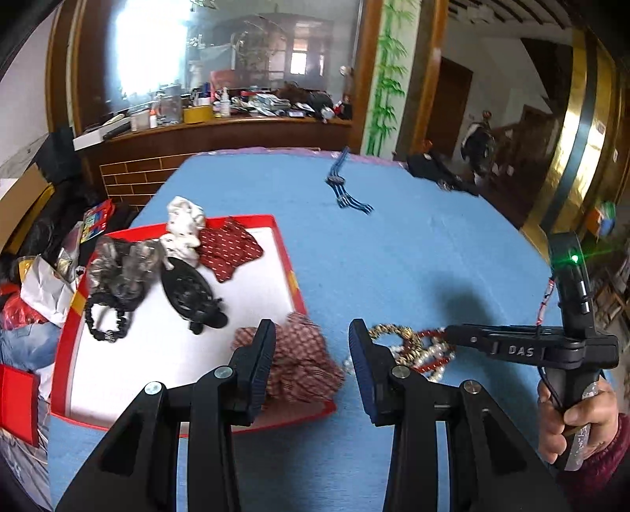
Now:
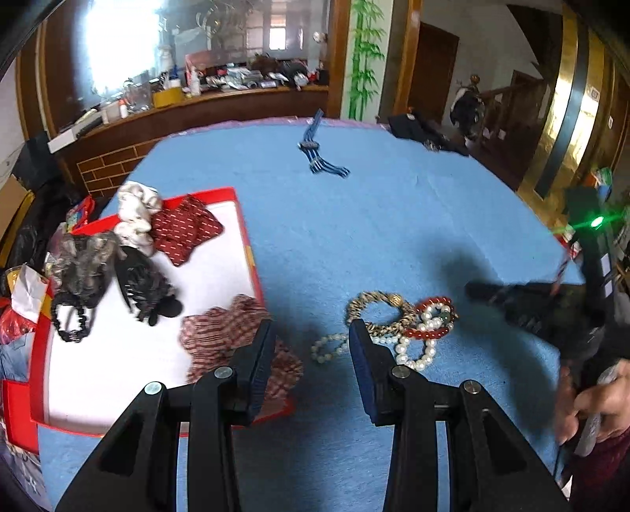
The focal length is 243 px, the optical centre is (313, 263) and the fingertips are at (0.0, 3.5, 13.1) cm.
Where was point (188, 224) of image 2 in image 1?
[235, 245]
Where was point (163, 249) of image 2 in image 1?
[210, 265]
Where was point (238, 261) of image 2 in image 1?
[278, 284]
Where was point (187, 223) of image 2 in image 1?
[235, 244]
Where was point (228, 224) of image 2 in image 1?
[268, 249]
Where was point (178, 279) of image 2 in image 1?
[223, 294]
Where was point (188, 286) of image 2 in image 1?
[232, 302]
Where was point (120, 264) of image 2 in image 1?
[167, 274]
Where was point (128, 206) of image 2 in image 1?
[180, 221]
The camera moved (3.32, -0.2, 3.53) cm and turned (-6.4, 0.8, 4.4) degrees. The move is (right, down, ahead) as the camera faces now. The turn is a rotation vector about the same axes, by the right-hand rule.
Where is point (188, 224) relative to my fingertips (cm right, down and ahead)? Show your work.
In image 1: (235, 245)
Lens distortion: too large to triangulate
Depth by eye ≈ 21.7 cm
Right of the camera ≈ -12.5 cm
Down from the camera ≈ -3.9 cm
Offset = (right, down, depth) - fingertips = (-12.5, -3.9, 21.7) - (0.0, 3.5, 13.1) = (-12.5, -7.4, 8.6) cm
Would the fingertips close on that exact spot? no
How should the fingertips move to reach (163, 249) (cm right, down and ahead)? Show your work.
In image 1: (210, 265)
Lens distortion: too large to triangulate
Depth by eye ≈ 20.6 cm
Right of the camera ≈ -14.8 cm
Down from the camera ≈ -1.4 cm
Offset = (right, down, depth) - fingertips = (-14.8, -1.4, 20.6) - (0.0, 3.5, 13.1) = (-14.8, -4.9, 7.5) cm
Would the fingertips close on that exact spot? no
